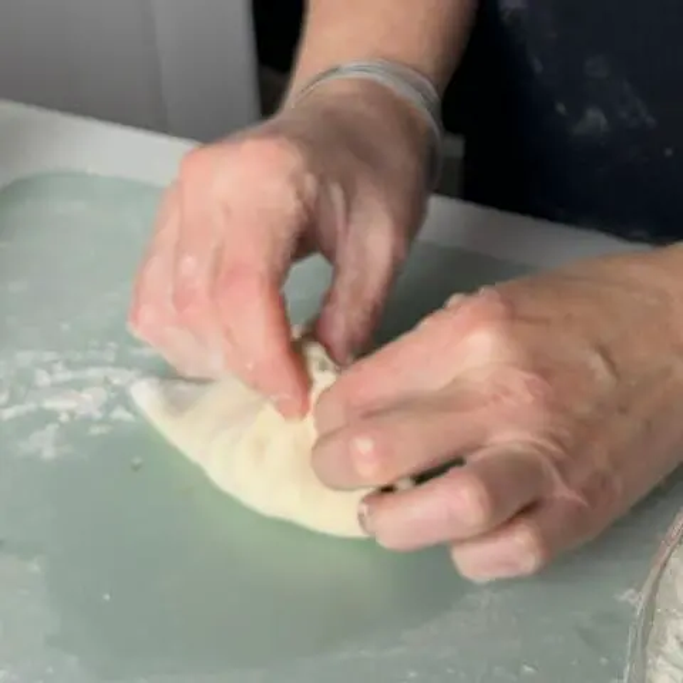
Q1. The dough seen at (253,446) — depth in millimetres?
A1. 929 millimetres

